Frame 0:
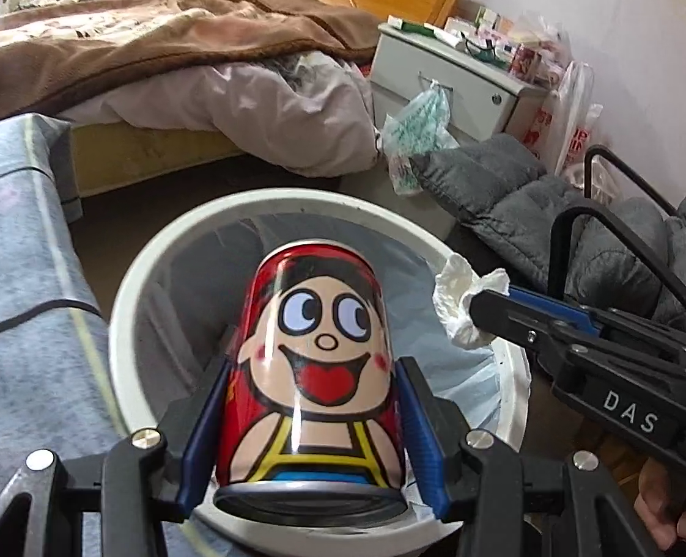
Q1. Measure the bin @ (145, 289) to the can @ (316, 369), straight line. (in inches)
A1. 5.3 in

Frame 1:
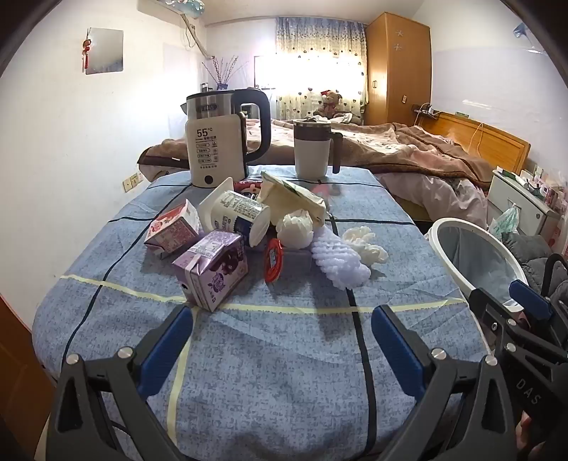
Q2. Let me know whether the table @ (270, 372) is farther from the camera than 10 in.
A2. No

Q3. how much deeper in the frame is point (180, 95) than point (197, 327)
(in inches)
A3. 63.5 in

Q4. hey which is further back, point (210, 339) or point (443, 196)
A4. Point (443, 196)

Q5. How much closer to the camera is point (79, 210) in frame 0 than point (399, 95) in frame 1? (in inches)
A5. 46.6 in

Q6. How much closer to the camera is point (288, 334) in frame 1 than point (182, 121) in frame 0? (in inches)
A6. 18.0 in

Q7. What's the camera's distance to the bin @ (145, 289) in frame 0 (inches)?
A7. 7.1 in

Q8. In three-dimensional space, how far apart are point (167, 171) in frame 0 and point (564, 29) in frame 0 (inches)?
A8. 48.1 in

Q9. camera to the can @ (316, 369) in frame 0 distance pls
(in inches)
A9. 3.6 in

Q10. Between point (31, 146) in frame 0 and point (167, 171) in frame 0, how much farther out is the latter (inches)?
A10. 18.4 in

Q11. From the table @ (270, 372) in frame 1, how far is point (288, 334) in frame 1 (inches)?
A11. 1.6 in

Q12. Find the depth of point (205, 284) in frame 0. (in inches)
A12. 10.0 in

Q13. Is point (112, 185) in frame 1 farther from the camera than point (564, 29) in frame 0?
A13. Yes

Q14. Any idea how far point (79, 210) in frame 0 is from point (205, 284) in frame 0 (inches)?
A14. 15.5 in

